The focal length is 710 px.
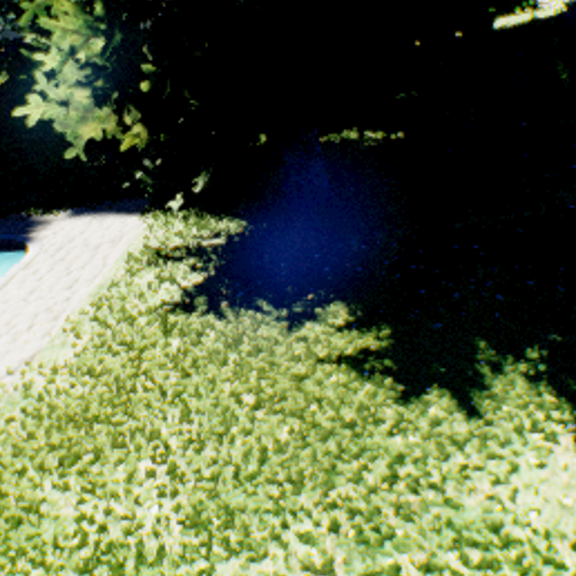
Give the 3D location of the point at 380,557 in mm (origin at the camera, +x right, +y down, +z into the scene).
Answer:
(661, 2101, 6535)

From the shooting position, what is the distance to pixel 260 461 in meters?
7.80

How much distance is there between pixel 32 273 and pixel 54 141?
1479cm

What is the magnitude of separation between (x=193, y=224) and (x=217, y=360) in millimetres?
6864

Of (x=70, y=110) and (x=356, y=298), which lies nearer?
(x=356, y=298)

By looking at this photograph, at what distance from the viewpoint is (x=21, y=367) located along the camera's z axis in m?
10.8

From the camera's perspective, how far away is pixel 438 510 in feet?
22.8

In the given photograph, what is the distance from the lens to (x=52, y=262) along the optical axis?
15.6 meters

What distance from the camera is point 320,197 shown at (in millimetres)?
15870

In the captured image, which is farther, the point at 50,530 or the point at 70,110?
the point at 70,110

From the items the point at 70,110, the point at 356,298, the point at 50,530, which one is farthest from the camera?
the point at 70,110

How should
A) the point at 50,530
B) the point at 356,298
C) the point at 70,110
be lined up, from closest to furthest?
the point at 50,530 → the point at 356,298 → the point at 70,110

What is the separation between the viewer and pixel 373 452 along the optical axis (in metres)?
7.80

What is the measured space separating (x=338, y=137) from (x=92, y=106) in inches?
403

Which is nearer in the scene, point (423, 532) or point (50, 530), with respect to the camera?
point (423, 532)

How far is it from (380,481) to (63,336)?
6.35m

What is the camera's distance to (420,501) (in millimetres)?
7019

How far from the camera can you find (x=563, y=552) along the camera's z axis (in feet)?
20.7

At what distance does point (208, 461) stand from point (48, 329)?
5.36m

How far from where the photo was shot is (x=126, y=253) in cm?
1528

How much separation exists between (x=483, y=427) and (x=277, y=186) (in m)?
10.9

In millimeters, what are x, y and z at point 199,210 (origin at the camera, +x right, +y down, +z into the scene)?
(-2226, -1928, 17259)

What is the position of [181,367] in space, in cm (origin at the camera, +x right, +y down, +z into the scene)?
(-151, 101, 993)
